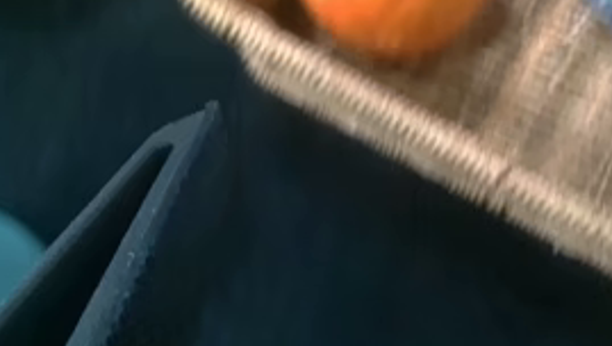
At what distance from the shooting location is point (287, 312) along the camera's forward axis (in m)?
0.286

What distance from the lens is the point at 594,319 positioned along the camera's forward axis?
256 millimetres

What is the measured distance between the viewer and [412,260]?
27.8 centimetres

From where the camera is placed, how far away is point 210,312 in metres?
0.295

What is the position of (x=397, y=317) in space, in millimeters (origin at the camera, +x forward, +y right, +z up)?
(275, 35, -54)

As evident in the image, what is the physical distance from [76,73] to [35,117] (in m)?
0.024

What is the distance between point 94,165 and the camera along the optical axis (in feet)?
1.054

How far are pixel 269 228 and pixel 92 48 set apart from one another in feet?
0.370

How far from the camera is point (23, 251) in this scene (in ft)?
0.940

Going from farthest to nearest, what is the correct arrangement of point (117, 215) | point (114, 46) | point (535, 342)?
point (114, 46), point (535, 342), point (117, 215)

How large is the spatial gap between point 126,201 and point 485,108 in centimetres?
19.8

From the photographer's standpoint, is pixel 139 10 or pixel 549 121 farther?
pixel 139 10

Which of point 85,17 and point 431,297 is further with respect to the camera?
point 85,17

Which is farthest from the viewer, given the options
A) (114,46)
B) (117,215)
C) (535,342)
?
(114,46)

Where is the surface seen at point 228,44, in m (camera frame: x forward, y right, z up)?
(0.319, -0.030, 0.054)

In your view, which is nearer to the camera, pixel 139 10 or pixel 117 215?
pixel 117 215

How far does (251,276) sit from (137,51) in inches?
4.30

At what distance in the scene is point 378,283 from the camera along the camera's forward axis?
28.0cm

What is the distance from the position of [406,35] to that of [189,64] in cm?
10.9

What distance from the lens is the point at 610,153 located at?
0.263 m

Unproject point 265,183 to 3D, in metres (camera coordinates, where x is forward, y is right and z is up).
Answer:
(0.301, -0.015, -0.004)

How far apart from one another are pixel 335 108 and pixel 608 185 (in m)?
0.106

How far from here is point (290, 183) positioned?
29.8cm
